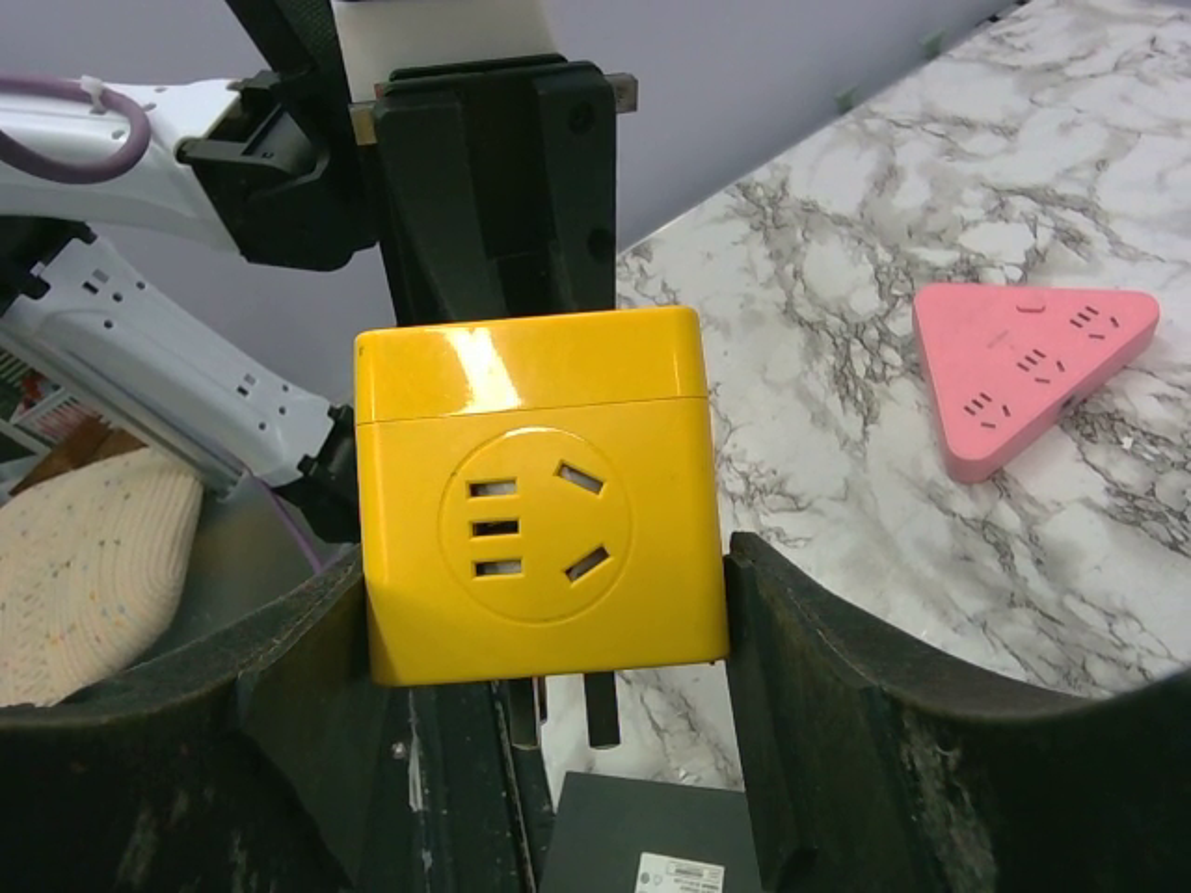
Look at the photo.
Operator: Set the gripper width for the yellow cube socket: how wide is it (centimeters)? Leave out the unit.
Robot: 5.6
